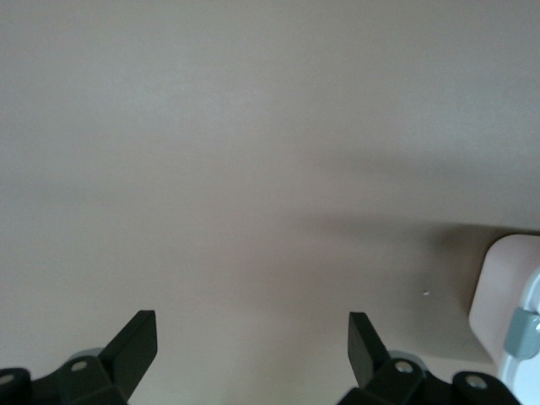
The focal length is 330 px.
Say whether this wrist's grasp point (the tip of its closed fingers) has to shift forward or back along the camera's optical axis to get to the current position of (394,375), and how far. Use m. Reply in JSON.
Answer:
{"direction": "back", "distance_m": 0.064}

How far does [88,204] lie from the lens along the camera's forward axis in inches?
22.13

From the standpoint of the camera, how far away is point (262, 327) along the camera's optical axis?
1.977ft

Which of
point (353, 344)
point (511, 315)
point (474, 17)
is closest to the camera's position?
point (353, 344)

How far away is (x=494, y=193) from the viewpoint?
520 millimetres

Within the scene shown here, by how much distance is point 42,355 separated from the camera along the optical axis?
0.644m

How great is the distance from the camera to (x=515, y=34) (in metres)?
0.465

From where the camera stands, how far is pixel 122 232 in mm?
571

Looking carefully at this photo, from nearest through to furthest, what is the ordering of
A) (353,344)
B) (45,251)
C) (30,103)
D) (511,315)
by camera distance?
1. (353,344)
2. (511,315)
3. (30,103)
4. (45,251)

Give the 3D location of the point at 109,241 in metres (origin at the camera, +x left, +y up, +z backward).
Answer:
(0.290, -0.063, -0.577)

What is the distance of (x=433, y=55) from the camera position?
1.565 feet

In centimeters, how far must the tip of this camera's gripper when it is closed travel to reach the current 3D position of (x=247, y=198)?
38.9

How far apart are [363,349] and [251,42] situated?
47.5 cm

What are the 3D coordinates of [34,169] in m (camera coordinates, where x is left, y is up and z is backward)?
(0.406, 0.063, -0.552)

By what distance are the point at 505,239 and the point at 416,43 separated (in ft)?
1.087

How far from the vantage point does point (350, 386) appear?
2.042 feet

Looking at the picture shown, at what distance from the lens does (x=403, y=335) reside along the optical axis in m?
0.590

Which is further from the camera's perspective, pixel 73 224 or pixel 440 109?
pixel 73 224

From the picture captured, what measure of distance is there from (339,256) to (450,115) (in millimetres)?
283

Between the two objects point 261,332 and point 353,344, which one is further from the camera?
point 261,332

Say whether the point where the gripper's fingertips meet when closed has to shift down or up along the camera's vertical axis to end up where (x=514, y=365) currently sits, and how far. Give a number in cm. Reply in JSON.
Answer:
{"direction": "down", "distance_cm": 14.5}

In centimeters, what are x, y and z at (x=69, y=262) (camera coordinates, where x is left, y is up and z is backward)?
(37.0, -10.3, -59.1)

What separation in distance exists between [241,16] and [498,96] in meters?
0.401

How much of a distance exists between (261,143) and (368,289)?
31.3 cm

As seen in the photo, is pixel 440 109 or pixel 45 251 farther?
pixel 45 251

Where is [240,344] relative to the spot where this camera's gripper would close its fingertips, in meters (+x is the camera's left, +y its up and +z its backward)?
(0.049, -0.199, -0.449)

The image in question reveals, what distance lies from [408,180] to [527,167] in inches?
7.21
